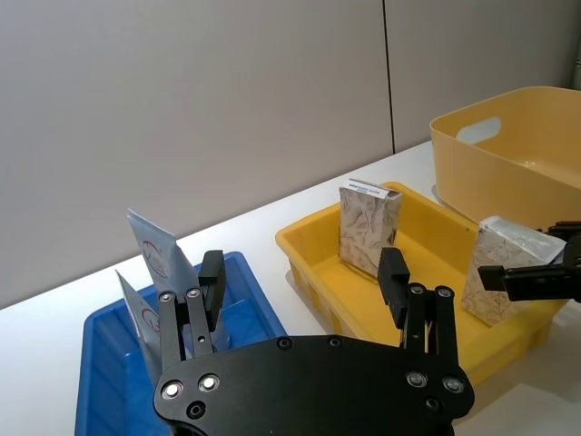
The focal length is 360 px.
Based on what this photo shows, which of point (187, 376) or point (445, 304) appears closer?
point (187, 376)

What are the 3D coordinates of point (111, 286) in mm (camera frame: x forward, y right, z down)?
(513, -257, 98)

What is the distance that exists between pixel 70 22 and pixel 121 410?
41.1 cm

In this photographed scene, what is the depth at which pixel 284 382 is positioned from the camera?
4.38 inches

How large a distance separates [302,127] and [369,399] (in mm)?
537

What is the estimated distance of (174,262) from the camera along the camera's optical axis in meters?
0.29

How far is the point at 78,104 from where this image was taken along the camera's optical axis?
1.428 feet

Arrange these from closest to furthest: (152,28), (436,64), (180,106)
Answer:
1. (152,28)
2. (180,106)
3. (436,64)

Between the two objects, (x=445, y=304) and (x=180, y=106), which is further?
(x=180, y=106)

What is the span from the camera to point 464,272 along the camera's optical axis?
1.280 feet

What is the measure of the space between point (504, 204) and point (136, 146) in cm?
46.2

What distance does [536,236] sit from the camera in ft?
0.89

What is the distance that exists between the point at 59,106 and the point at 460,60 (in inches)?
26.74

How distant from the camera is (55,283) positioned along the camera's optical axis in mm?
520

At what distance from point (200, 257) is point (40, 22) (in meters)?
0.34

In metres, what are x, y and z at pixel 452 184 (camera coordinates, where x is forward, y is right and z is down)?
(0.450, 0.206, -0.043)

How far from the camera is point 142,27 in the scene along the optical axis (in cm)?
43.0

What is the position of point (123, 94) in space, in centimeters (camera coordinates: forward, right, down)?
(45.5, -21.2, -15.9)

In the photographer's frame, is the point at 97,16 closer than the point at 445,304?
No

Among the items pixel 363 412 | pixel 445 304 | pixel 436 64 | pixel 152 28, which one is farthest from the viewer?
pixel 436 64

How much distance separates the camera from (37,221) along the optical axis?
0.47m

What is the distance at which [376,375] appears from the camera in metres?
0.11

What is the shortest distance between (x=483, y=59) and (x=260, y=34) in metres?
0.47
